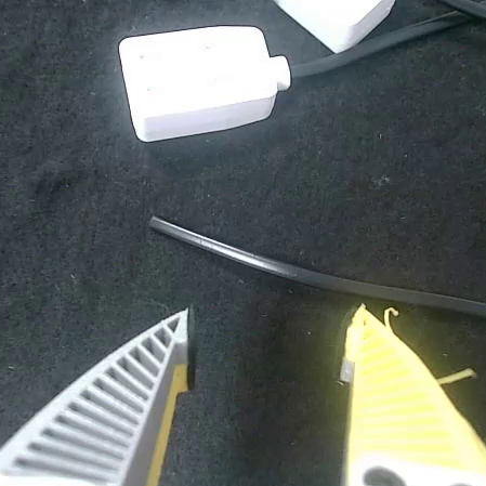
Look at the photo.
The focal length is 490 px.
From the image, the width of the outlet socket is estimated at 32 mm.
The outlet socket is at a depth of 156 mm.
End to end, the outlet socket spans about 55 mm.
